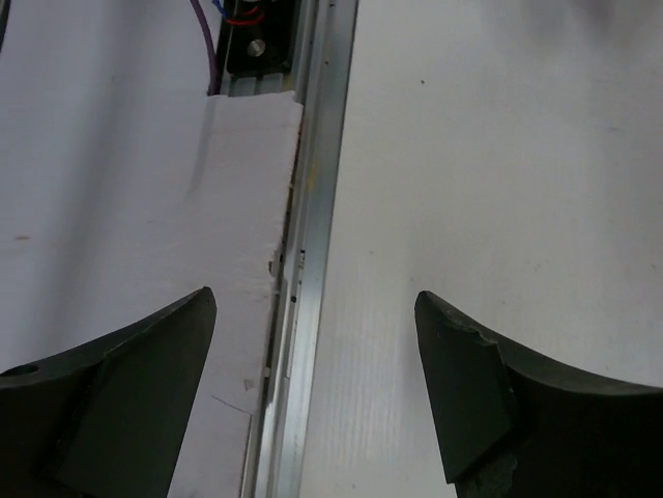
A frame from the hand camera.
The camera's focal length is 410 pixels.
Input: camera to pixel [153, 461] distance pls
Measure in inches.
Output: 3.9 in
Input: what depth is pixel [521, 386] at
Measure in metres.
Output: 0.069 m
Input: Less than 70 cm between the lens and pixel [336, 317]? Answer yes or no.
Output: yes
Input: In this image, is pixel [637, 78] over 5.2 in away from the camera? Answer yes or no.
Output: yes
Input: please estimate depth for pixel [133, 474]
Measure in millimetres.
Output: 88 mm
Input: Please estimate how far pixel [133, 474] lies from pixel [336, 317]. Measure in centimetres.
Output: 23.5 cm
